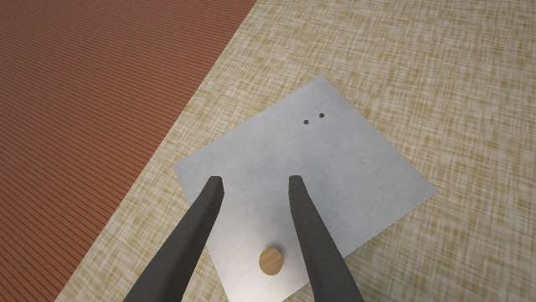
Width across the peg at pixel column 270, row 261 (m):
0.022
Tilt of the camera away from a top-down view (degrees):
22
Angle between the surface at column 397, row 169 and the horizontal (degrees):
0
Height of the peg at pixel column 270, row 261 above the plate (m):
0.009
